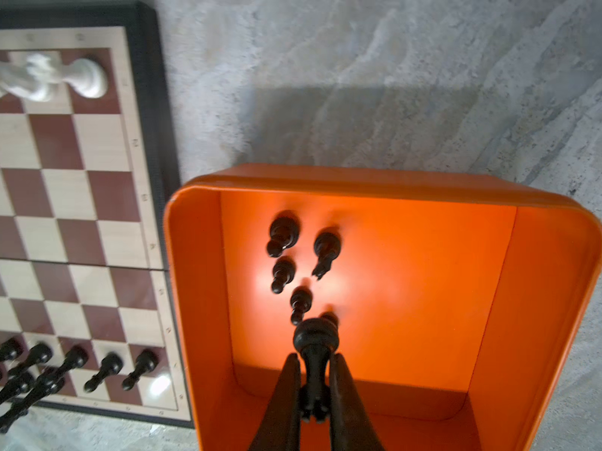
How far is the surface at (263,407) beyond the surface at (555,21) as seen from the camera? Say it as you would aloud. ten centimetres
